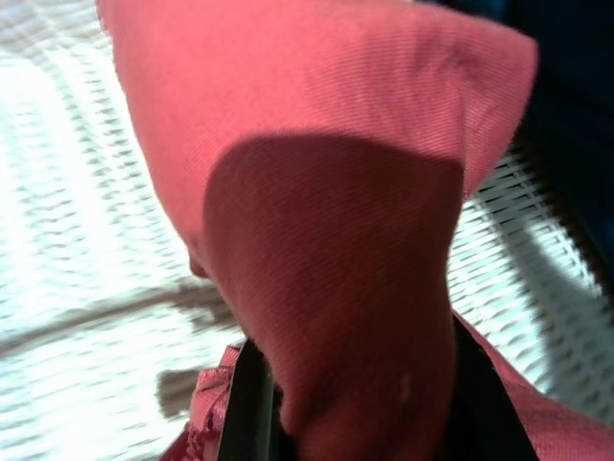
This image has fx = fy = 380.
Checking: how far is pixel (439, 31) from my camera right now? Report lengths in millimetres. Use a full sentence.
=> The distance from the camera to pixel (439, 31) comes out to 66 millimeters.
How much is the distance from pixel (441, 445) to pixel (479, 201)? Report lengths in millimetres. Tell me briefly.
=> The distance of pixel (441, 445) from pixel (479, 201) is about 109 millimeters.
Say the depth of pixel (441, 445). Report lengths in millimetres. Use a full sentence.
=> From where the picture was taken, pixel (441, 445) is about 70 millimeters away.
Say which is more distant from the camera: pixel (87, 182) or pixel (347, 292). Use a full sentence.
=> In this photo, of pixel (87, 182) and pixel (347, 292), the more distant one is pixel (87, 182).
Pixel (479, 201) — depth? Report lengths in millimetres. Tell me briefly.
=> Pixel (479, 201) lies at roughly 154 millimeters from the camera.
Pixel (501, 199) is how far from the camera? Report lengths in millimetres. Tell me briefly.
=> The depth of pixel (501, 199) is 155 millimeters.
